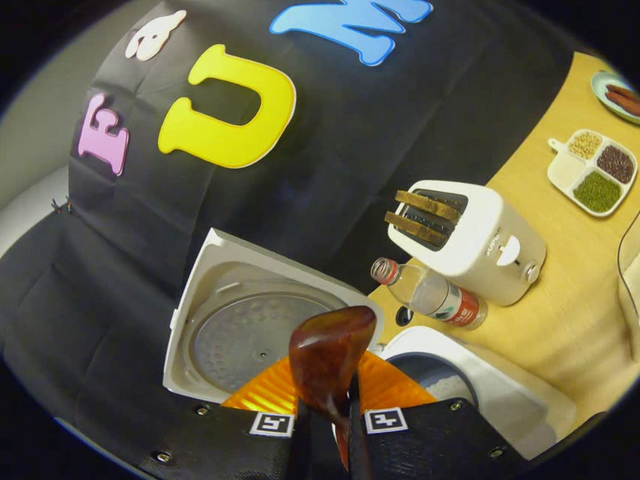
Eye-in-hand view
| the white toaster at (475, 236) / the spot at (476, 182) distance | 33.4cm |
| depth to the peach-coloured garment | no peach-coloured garment in view |
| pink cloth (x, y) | pink cloth not visible |
